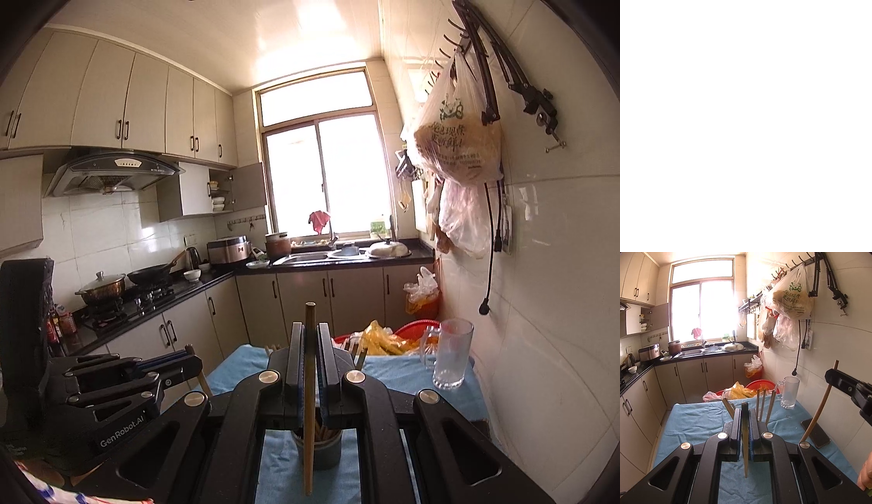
Does the camera see the spot at (238, 283) from a shorter distance than the dark grey holder cup @ (327, 450)?
A: Yes
B: No

B

What is the distance between the camera and the spot at (132, 255)?
A: 0.3 m
B: 2.9 m
C: 1.4 m
D: 0.7 m

C

depth from camera for the spot at (431, 83)
A: 0.4 m
B: 0.6 m

B

So how far away from us is the spot at (479, 341) in this picture?
A: 0.6 m
B: 1.2 m
C: 2.4 m

A

What's the 3D distance the dark grey holder cup @ (327, 450) to the spot at (431, 83)?
A: 5.0 m
B: 2.4 m
C: 1.2 m

C

